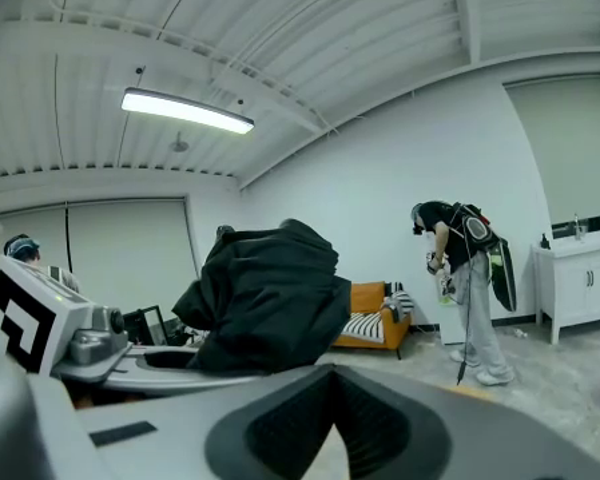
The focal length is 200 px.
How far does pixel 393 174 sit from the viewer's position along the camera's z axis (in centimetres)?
199.5

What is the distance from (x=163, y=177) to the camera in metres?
2.724

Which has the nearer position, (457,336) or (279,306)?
(279,306)

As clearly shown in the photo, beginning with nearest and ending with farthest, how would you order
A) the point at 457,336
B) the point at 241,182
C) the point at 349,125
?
the point at 457,336 < the point at 349,125 < the point at 241,182

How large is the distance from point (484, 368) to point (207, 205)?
3.809 metres

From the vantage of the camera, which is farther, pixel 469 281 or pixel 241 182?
pixel 241 182

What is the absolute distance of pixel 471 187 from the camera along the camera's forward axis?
1.498 metres

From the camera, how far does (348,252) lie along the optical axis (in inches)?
93.85

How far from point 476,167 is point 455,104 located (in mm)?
709

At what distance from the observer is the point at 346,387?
8.0 centimetres

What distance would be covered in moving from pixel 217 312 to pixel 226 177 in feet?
12.300

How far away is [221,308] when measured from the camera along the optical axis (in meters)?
0.138

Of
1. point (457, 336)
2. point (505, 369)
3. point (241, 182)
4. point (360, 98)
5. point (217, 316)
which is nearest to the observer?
point (217, 316)

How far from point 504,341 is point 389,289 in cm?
126.3

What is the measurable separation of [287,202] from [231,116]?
1425 mm

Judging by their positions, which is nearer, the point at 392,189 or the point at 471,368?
the point at 471,368

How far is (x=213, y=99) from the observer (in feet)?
5.927

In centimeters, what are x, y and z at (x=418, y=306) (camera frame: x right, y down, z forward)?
(126.9, 70.2, 184.5)

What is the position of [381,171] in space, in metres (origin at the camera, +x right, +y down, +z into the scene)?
(0.865, -0.773, 2.084)

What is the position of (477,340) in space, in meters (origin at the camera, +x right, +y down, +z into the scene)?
(1.096, 0.603, 0.857)

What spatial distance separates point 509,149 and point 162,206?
4.240 m

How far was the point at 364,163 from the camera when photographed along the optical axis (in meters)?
2.208

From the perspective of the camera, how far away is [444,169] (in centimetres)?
165.6
